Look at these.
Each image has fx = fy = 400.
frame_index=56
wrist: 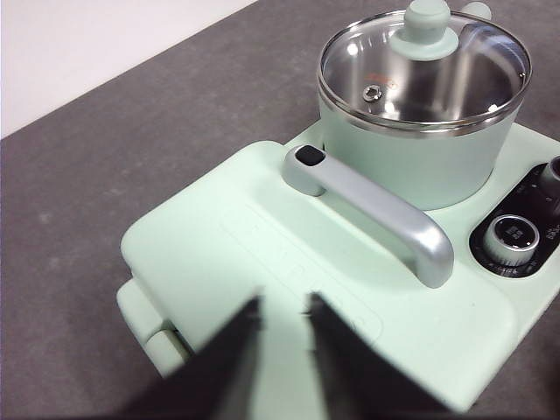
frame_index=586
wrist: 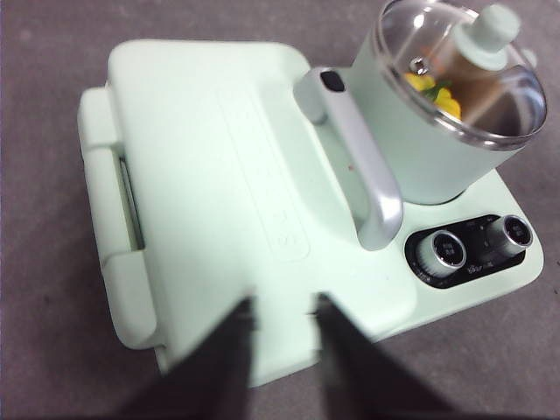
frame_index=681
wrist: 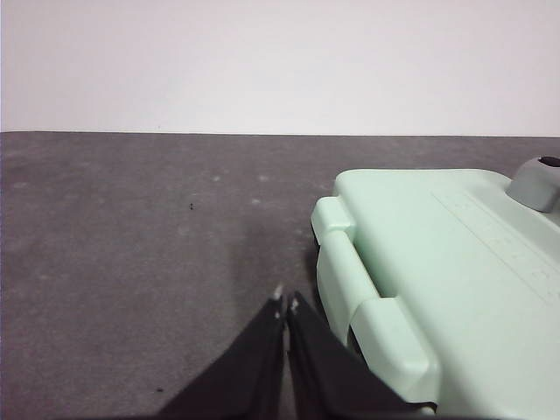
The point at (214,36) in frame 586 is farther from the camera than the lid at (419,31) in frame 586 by 3.9 inches.
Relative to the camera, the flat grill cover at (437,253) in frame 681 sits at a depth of 9.6 inches.
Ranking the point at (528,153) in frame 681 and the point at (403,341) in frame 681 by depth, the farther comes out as the point at (528,153) in frame 681.
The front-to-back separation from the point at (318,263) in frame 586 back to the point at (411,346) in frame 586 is 3.8 inches.
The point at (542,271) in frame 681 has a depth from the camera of 9.1 inches.
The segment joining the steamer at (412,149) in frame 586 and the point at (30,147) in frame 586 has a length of 12.1 inches.
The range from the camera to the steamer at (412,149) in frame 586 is 12.0 inches.
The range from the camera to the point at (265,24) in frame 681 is 24.9 inches.
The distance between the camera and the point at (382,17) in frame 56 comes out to 13.2 inches.
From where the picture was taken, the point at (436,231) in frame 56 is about 9.4 inches away.
